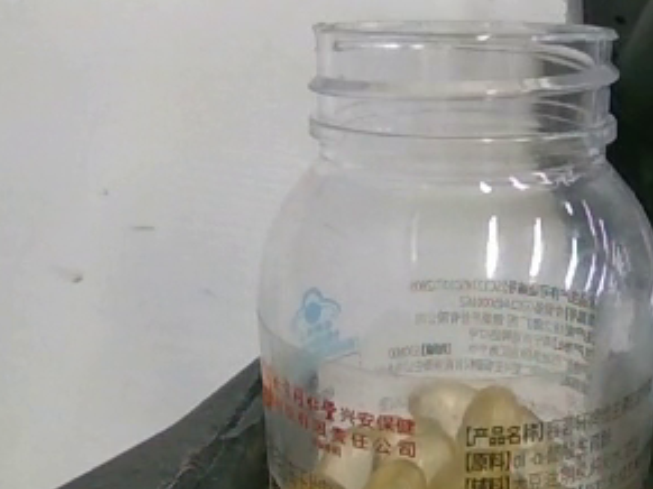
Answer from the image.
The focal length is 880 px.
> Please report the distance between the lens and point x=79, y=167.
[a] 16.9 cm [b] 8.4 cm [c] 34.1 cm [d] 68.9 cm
c
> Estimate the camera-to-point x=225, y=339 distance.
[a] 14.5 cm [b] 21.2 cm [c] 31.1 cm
c
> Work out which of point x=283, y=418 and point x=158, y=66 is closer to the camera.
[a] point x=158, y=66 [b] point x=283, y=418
b
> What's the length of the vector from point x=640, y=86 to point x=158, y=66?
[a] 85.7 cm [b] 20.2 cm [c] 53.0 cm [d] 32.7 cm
b
